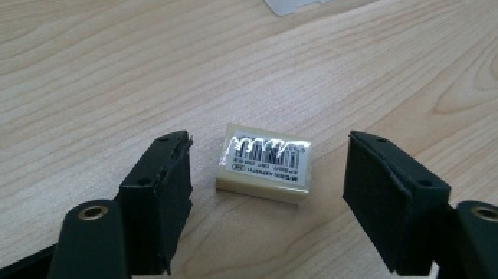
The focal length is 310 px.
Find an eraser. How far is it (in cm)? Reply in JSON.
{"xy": [264, 161], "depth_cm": 11.0}
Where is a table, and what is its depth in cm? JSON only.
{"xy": [41, 56], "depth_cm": 13.8}
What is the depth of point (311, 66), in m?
0.150
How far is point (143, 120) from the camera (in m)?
0.127
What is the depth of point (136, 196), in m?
0.068
